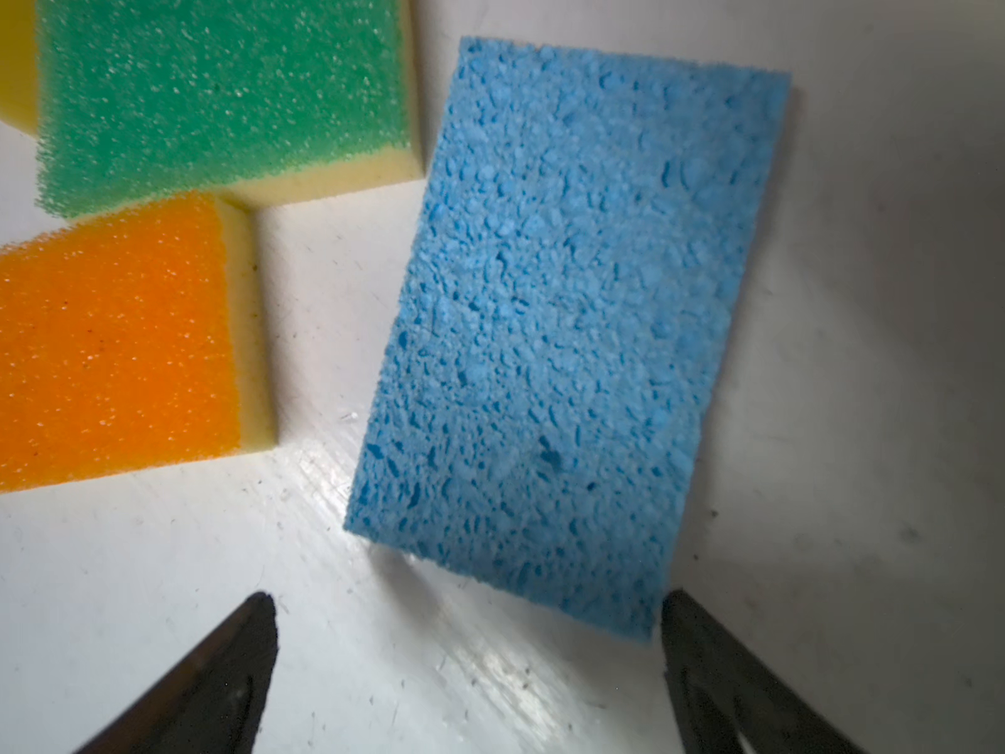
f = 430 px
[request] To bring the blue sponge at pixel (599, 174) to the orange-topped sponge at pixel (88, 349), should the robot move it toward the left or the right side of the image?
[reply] Left
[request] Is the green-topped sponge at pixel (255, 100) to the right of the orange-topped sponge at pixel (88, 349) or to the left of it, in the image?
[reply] Right
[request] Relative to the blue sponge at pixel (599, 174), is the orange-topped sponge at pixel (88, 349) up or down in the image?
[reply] Down
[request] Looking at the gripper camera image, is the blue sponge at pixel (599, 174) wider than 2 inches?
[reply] Yes
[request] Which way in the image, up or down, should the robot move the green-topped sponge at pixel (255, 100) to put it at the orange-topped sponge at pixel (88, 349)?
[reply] Down
